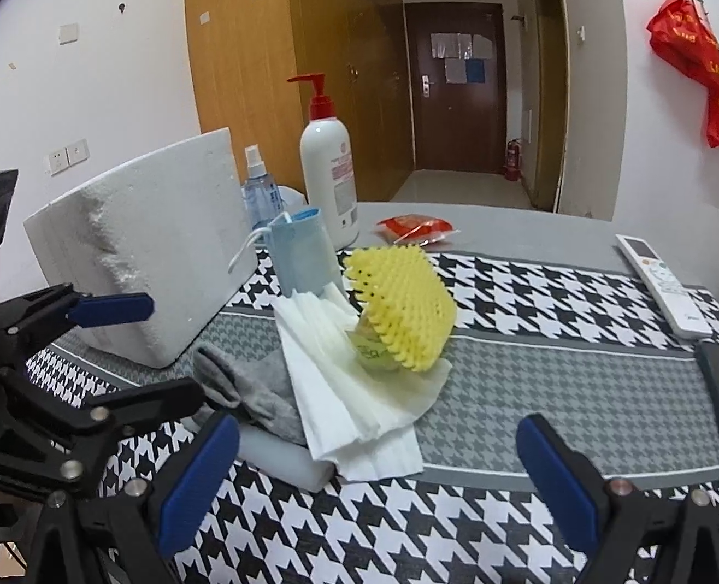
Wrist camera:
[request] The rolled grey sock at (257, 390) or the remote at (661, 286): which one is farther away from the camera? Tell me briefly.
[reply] The remote is further away.
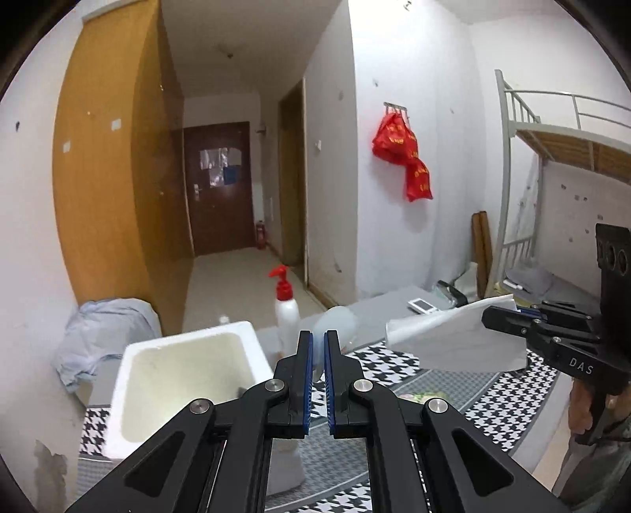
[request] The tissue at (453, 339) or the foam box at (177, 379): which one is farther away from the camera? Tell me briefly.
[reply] The foam box is further away.
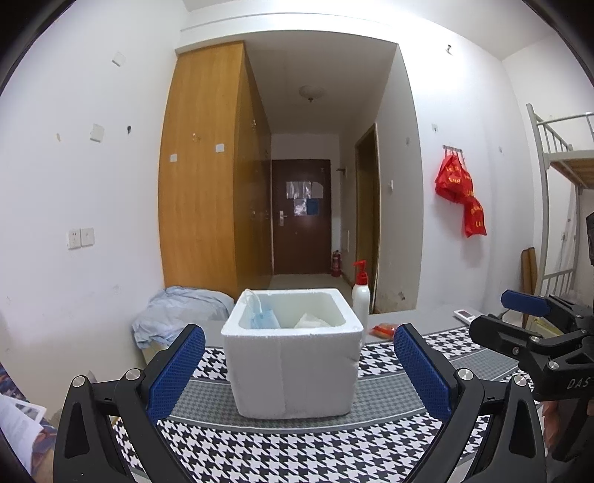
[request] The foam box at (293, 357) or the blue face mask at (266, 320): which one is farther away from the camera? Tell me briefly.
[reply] The blue face mask is further away.
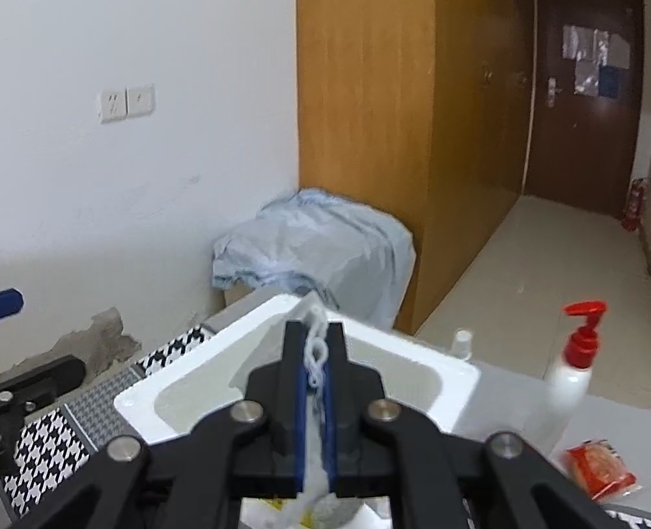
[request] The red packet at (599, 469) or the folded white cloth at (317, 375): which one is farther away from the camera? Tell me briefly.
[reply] The red packet is further away.
